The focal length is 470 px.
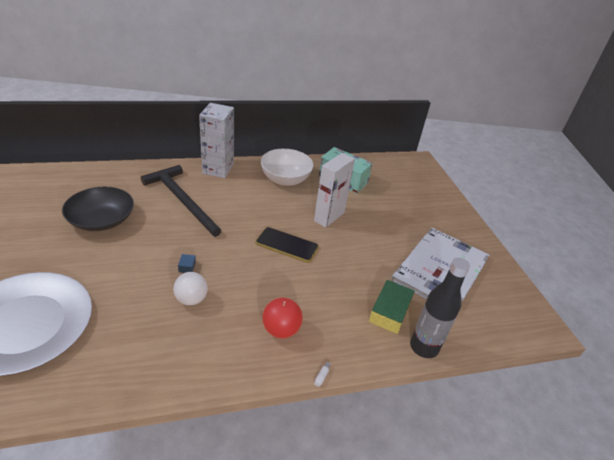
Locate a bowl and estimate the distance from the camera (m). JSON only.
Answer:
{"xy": [97, 208], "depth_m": 1.143}

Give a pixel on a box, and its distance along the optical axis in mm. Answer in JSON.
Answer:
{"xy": [333, 188], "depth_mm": 1111}

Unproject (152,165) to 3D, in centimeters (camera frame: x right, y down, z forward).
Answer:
(-43.5, -18.0, 131.2)

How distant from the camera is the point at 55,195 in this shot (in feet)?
3.835

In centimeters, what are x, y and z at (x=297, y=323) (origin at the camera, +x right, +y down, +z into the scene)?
(-1.8, 17.7, 88.0)

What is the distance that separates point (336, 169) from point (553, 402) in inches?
59.53

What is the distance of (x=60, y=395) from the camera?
77.7 centimetres

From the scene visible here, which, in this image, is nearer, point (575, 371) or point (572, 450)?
point (572, 450)

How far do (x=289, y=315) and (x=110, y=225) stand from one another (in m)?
0.482

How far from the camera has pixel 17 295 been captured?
91.6 centimetres

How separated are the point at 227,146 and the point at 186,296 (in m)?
0.503

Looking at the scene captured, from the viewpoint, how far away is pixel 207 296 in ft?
3.191

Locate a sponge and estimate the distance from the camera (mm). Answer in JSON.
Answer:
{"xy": [391, 306], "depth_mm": 951}

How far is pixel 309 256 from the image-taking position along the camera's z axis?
3.561 feet

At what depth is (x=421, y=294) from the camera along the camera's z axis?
103.5 cm

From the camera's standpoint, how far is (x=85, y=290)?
0.929 meters

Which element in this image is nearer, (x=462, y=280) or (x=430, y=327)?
(x=462, y=280)

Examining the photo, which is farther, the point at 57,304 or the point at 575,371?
the point at 575,371

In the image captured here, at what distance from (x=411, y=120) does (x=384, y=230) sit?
1.763 feet

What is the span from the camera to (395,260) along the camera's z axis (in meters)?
1.118
